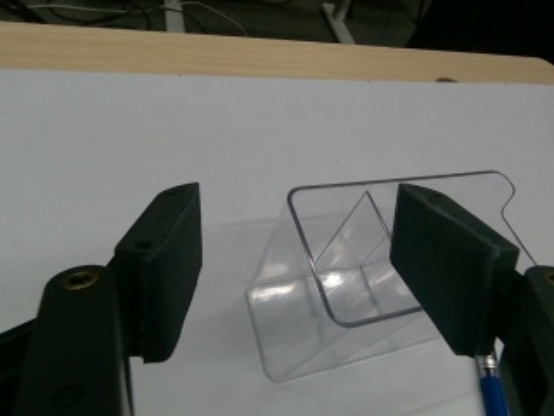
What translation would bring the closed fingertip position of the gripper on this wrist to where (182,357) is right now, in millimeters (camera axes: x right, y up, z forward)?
(-62, -82, 98)

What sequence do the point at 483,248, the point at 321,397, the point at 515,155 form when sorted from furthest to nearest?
1. the point at 515,155
2. the point at 321,397
3. the point at 483,248

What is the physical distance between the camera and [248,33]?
4.876 ft

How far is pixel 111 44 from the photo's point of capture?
36.5 centimetres

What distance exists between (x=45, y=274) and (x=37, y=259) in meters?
0.012

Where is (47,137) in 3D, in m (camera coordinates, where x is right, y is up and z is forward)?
(-0.166, 0.051, 0.269)

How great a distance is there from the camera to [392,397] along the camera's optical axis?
0.732 ft

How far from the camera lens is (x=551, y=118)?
1.489ft

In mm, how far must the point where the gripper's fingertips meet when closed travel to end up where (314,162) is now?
212

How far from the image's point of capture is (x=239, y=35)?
1.467 meters

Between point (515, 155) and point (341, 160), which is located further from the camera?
point (515, 155)

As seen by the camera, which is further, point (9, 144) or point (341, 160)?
point (341, 160)

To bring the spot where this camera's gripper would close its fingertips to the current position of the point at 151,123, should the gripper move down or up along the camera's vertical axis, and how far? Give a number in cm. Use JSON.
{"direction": "up", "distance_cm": 6.9}

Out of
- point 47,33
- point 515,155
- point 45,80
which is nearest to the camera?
point 45,80

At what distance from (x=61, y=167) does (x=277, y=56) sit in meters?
0.262

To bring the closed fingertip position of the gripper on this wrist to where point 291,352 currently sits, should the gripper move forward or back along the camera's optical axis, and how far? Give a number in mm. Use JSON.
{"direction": "forward", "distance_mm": 113}

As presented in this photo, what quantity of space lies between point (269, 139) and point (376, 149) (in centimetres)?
10.1

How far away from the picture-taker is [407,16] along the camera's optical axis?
1.906 m

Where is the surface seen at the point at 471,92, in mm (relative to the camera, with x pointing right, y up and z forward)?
(229, 136, 442)

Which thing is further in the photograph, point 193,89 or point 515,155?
point 515,155

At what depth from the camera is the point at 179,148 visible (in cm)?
29.3

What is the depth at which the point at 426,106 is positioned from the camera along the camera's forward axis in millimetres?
403

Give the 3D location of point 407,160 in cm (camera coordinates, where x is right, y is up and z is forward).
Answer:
(12.0, 4.4, 34.6)

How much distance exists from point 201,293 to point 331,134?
0.189 m

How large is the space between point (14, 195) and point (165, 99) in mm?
137

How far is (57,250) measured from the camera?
0.226 m
